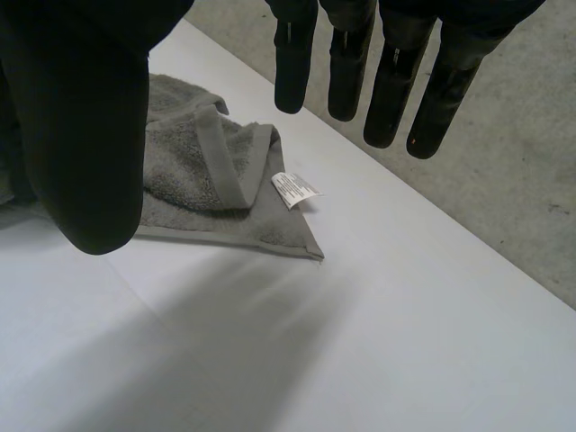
Estimate how far from the lens the label at pixel column 294, row 189 is. (in cm)
34
Please determine how far apart the label at pixel column 294, row 189 and the point at column 261, row 81 are. (in cm)
44
Who's closer to the camera, the point at column 211, row 404 or the point at column 261, row 81?
point at column 211, row 404
The point at column 67, row 348 — depth, in cm?
15
What's the z-distance of the point at column 484, row 280 from the camera, in cm?
46
depth from camera for the point at column 226, row 252
(in cm)
25
How far does the camera sit from the point at column 319, row 186, in cm?
43
What's the distance to the point at column 320, row 111 from the camera position, in cm?
69
